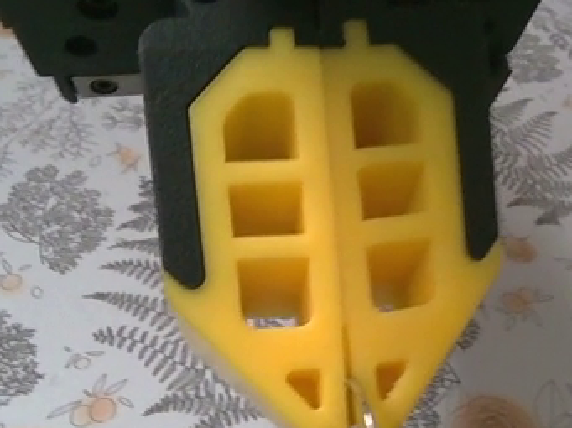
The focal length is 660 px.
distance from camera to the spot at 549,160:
41.0cm.
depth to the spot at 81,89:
13.8cm.
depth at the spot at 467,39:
10.1cm.
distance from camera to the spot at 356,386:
9.5cm.
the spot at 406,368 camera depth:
9.7cm.
